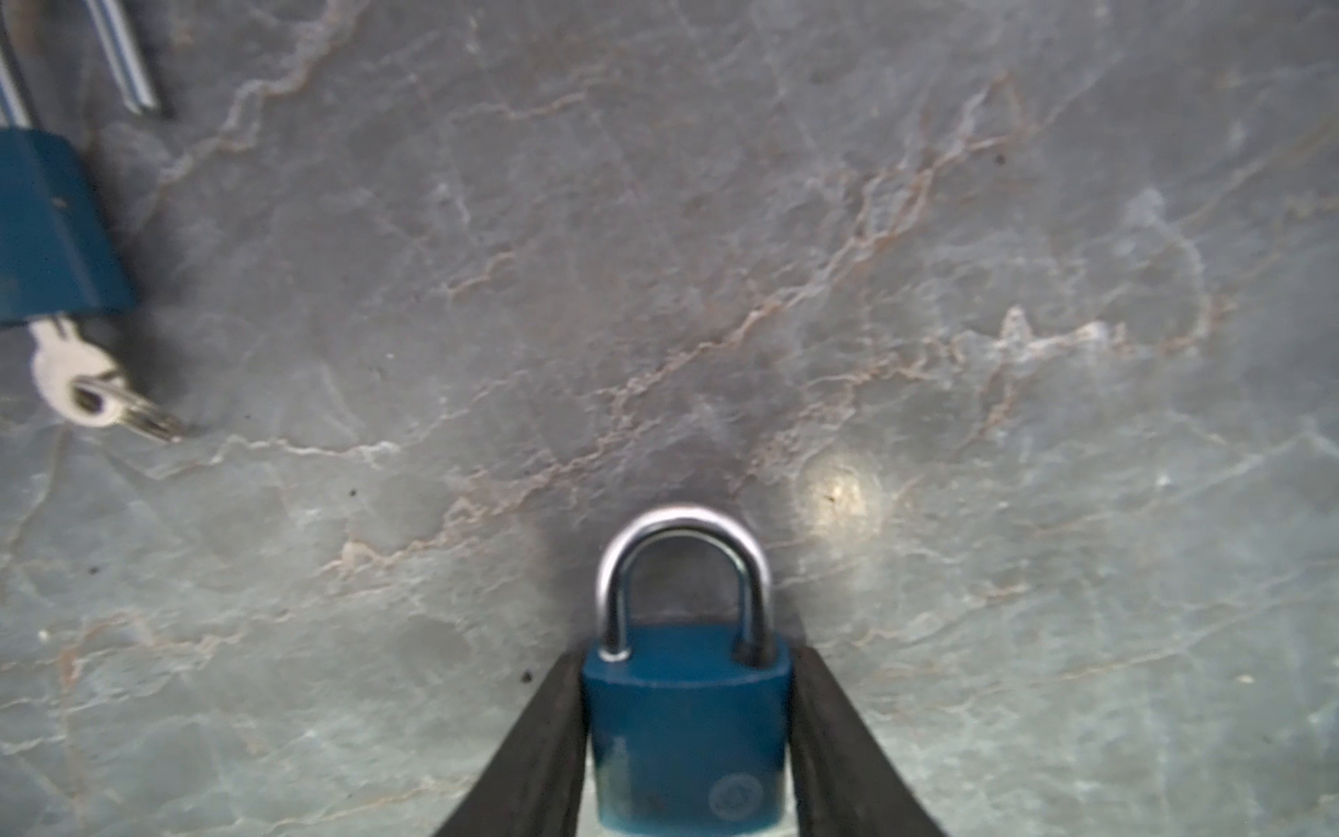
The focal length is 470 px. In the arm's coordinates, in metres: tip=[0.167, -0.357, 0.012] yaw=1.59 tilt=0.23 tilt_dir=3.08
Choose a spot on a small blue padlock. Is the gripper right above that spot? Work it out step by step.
Small blue padlock: at (685, 687)
Going straight down, the gripper lands at: (674, 683)
Error right in the picture ~ 0.002 m
Error up in the picture ~ 0.009 m
Picture right, in the arm's axes = (cos(yaw), sin(yaw)) = (cos(1.59), sin(1.59)) = (-0.019, 1.000)
Picture up, in the arm's axes = (-sin(yaw), cos(yaw)) = (-1.000, -0.019)
Move = error right * picture right + error up * picture up = 0.002 * (-0.019, 1.000) + 0.009 * (-1.000, -0.019) = (-0.009, 0.002) m
Target = tip + move = (0.167, -0.357) + (-0.009, 0.002) = (0.158, -0.355) m
Distance to move = sqrt((-0.009)**2 + 0.002**2) = 0.009 m
Lined up (within 0.02 m)? 0.009 < 0.02, so yes
